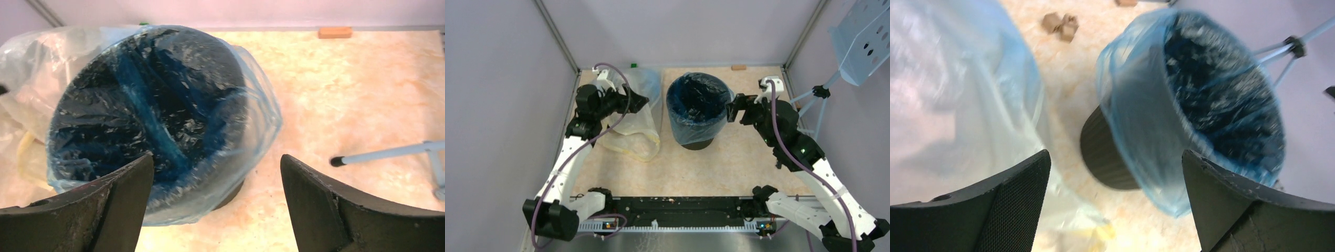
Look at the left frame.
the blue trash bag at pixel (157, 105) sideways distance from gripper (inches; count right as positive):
-4.3
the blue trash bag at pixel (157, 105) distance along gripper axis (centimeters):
20.3
